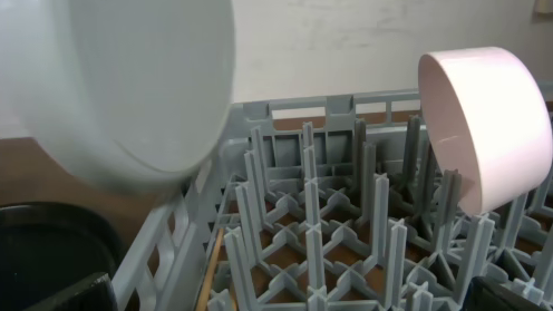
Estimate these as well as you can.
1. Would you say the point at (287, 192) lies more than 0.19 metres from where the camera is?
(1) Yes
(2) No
1
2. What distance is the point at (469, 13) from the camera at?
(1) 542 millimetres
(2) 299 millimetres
1
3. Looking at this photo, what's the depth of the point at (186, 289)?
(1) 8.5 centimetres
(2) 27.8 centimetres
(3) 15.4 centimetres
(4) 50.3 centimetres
2
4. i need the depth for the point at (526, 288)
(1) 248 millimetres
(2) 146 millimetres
1
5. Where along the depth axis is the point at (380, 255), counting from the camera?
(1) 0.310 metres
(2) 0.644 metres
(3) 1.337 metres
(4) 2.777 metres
1
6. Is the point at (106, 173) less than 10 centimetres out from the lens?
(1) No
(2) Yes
1
